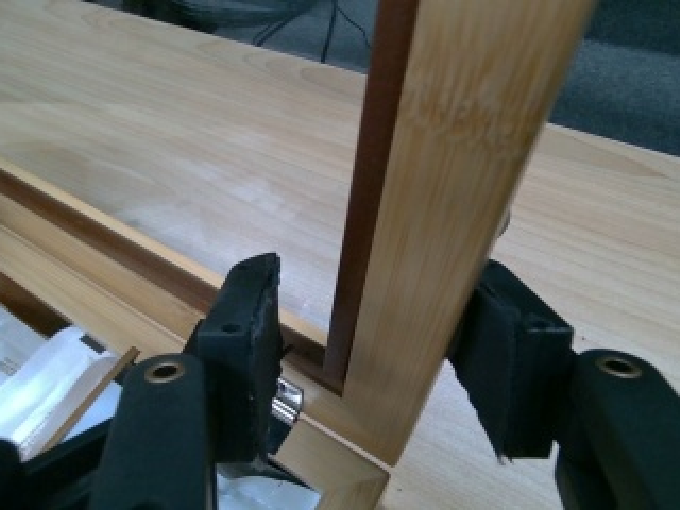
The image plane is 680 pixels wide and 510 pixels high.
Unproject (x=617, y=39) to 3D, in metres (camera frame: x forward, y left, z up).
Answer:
(1.397, -0.828, 0.645)

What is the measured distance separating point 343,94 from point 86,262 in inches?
8.58

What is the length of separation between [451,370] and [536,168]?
13.3 cm

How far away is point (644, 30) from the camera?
141.0 centimetres

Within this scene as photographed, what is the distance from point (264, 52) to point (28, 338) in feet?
0.853

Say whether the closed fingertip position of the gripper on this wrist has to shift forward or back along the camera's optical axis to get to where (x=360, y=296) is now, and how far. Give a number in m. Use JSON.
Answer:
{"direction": "back", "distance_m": 0.038}

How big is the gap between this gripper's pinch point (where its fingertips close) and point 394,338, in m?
0.038

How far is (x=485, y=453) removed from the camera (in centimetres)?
18.3

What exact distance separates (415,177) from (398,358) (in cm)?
3.3

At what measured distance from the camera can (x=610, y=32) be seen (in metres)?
1.416

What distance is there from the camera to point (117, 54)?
34.9cm

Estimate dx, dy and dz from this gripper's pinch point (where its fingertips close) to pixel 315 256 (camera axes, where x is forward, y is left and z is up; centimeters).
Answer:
(12.6, 1.8, 0.8)

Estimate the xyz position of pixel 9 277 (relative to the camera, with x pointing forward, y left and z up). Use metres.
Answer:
(0.151, 0.112, -0.008)

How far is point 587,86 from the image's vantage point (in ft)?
4.227

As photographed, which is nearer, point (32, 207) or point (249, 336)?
point (249, 336)

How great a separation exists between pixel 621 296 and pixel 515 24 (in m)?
0.212

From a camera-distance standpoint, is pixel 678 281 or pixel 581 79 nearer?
pixel 678 281

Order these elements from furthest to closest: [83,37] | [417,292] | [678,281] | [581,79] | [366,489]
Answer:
[581,79], [83,37], [678,281], [366,489], [417,292]

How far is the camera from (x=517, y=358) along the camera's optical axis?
0.232ft

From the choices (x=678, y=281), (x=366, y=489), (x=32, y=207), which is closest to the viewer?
(x=366, y=489)

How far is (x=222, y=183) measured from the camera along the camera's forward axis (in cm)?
26.9

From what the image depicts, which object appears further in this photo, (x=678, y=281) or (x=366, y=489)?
(x=678, y=281)

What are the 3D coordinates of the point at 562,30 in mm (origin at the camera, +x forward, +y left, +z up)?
(43, -20, 21)

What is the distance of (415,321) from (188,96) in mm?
297

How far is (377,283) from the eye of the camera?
0.070 metres

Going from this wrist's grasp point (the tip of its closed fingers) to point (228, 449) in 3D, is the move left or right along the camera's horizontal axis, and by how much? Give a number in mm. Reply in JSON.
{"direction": "left", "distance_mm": 24}

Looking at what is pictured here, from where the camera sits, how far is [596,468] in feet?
0.217
